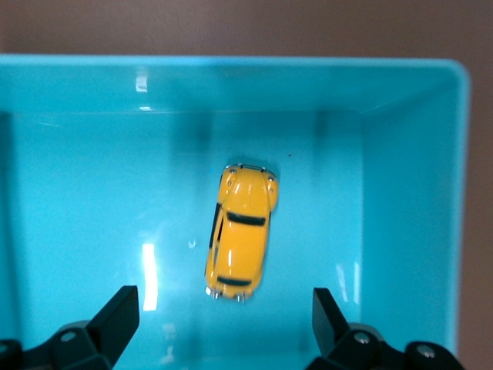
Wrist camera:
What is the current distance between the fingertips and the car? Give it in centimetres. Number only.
7.1
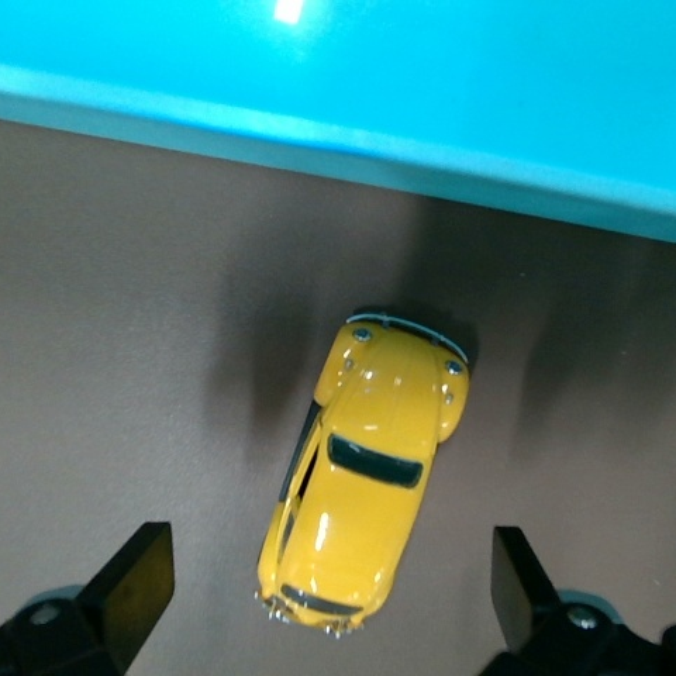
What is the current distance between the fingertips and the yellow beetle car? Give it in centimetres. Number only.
2.0
